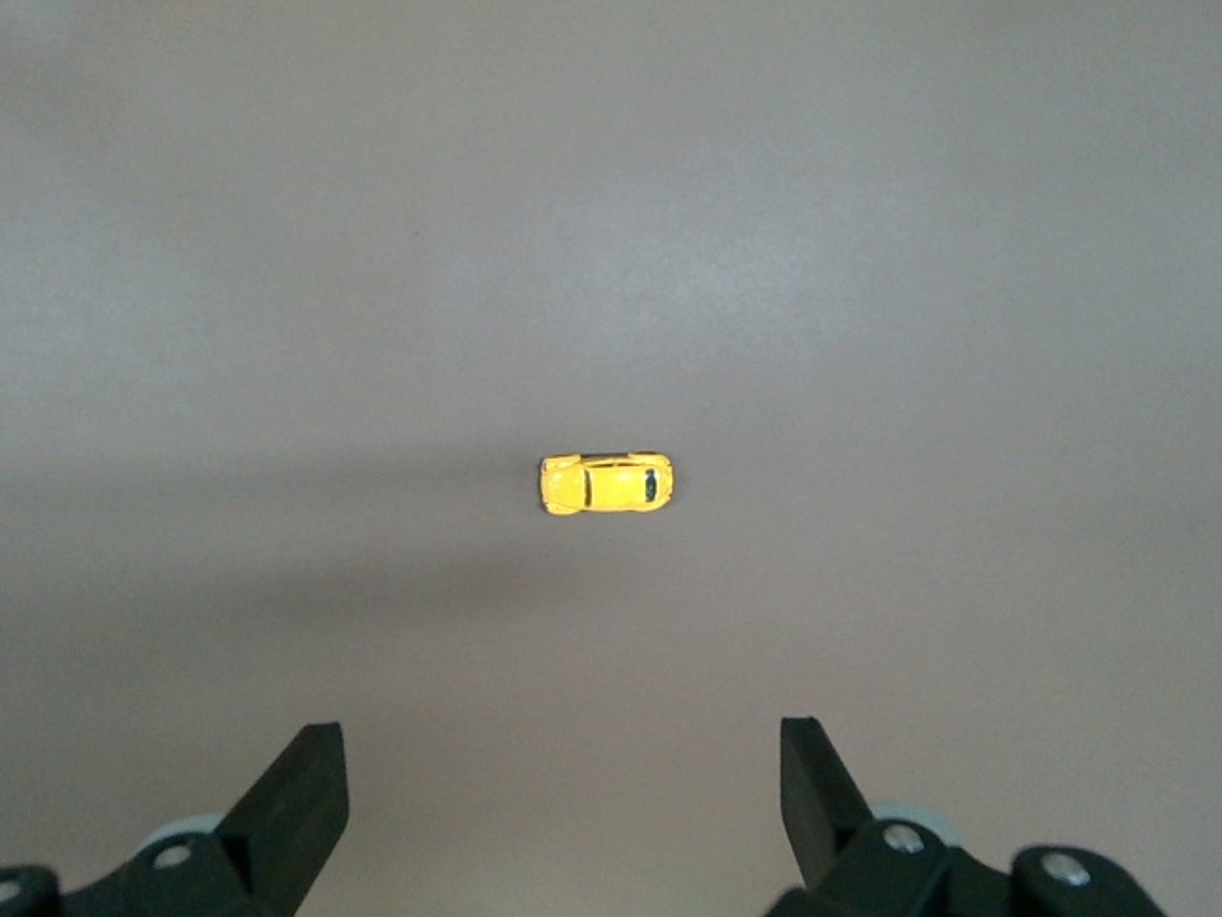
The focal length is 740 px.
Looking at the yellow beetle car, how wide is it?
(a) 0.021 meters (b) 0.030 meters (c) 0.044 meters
(c) 0.044 meters
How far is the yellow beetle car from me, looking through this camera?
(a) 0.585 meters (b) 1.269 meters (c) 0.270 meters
(a) 0.585 meters
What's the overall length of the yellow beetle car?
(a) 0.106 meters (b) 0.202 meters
(a) 0.106 meters
